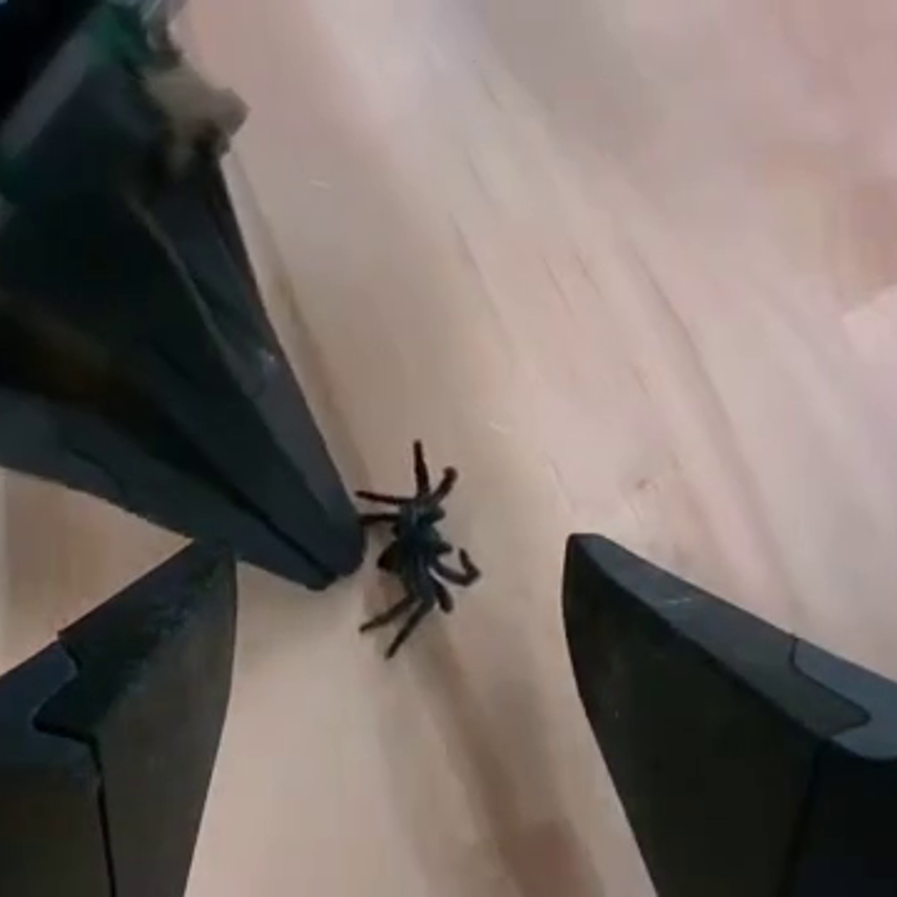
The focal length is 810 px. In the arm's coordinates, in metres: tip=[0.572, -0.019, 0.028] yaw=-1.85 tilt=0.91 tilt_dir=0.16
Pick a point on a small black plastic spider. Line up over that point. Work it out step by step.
Small black plastic spider: pixel (414, 551)
Spot straight below the gripper: (477, 612)
Offset right in the image ≈ -0.011 m
Offset up in the image ≈ 0.012 m
Image right, in the arm's axes = (cos(yaw), sin(yaw)) = (cos(-1.85), sin(-1.85)) = (-0.276, -0.961)
Image up, in the arm's axes = (-sin(yaw), cos(yaw)) = (0.961, -0.276)
Move = offset right * image right + offset up * image up = -0.011 * (-0.276, -0.961) + 0.012 * (0.961, -0.276) = (0.015, 0.007) m
Target = tip + move = (0.572, -0.019) + (0.015, 0.007) = (0.587, -0.012) m
Distance to move = sqrt(0.015^2 + 0.007^2) = 0.017 m
Lined up to begin with (within 0.02 m)? 0.017 < 0.02, so yes
